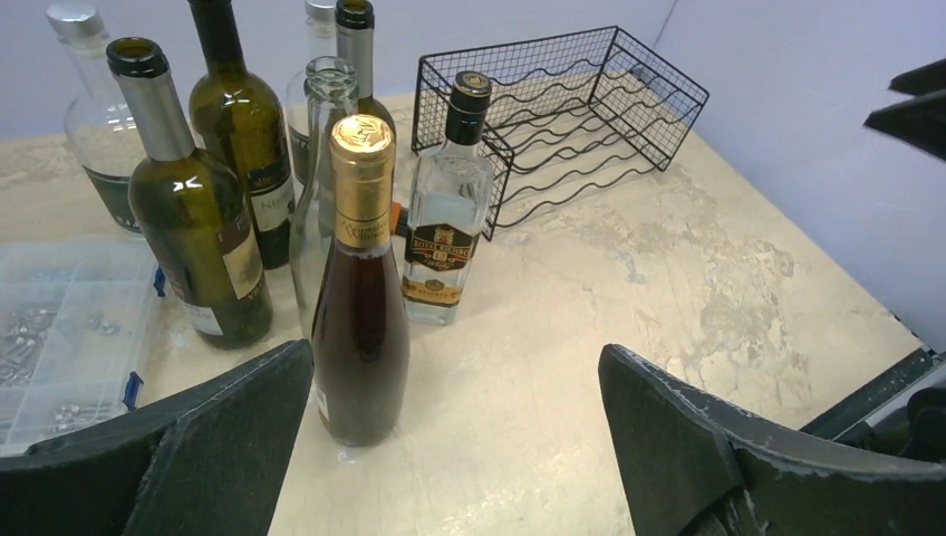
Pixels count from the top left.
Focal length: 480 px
hey, quick one: if someone slid the gold-and-dark label near <442, 246> over to the rack near <596, 106>, would it be getting closer to the camera or farther from it? -> farther
Tell me whether the white label near <202, 313> has to head closer to the camera or farther from the camera to reach the rack near <596, 106>. -> farther
Is the gold-and-dark label near <442, 246> narrower than 10 centimeters or not? Yes or no? -> Yes.
If the robot picked up the bottle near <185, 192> and set it down at the rack near <596, 106>, would the object move farther from the camera or closer to the camera? -> farther
Horizontally in the image, is the white label near <202, 313> on the left or the right of the rack near <596, 106>? -> left
Can you tell me if the rack near <596, 106> is right or left of the bottle in this shot? -> right
